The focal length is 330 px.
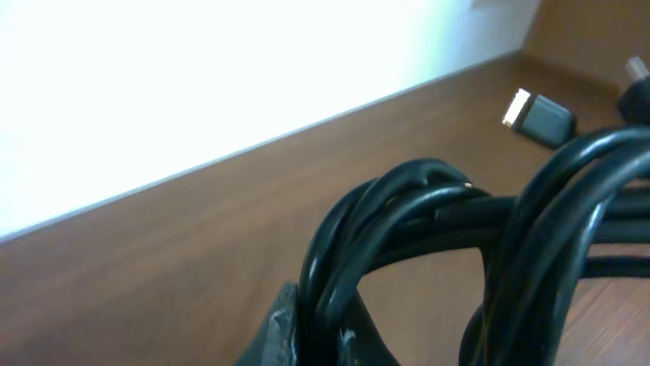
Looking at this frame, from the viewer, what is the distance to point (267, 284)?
1.130 ft

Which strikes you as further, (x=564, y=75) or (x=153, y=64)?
(x=564, y=75)

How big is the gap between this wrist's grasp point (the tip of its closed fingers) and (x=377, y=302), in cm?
25.4

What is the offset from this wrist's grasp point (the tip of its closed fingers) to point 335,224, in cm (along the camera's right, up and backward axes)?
(0.4, 2.3, 0.6)

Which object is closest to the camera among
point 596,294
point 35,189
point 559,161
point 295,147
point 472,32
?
point 559,161

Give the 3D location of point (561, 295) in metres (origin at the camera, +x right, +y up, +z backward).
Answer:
(0.050, -0.023, -0.069)

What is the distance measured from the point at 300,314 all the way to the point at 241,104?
425 millimetres

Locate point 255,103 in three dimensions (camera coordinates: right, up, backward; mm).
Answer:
(-100, 115, -472)

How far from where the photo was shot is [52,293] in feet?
1.106

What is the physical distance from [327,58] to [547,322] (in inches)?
18.96

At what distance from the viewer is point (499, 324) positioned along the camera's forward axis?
2.89 inches

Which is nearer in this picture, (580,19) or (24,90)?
(24,90)

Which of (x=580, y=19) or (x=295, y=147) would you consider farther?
(x=580, y=19)

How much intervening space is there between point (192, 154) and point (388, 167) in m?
0.279

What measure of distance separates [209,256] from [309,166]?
0.611 feet

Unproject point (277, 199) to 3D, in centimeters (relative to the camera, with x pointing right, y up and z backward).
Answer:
(-6.2, -2.1, -43.1)

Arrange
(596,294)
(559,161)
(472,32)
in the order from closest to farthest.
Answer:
(559,161)
(596,294)
(472,32)

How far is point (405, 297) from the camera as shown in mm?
333

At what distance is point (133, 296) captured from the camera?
33.5cm

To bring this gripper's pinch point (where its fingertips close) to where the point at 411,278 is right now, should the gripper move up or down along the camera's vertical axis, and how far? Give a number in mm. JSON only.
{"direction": "down", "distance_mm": 66}

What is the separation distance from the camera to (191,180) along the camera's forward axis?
18.00 inches

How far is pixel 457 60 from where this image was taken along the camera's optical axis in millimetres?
677

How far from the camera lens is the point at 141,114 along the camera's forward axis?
15.50 inches

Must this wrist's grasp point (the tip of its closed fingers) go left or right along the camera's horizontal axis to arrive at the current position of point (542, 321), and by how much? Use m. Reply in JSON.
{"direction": "right", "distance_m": 0.047}

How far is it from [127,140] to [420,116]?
448 mm

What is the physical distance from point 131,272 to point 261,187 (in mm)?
179

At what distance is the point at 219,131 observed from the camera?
0.467 metres
